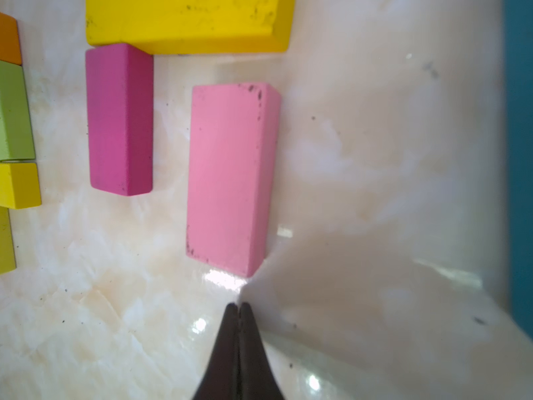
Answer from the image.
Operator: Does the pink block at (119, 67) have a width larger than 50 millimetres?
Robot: no
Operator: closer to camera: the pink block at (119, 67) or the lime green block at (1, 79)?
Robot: The pink block is in front.
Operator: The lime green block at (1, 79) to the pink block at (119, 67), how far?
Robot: Around 4.7 inches, point to point.
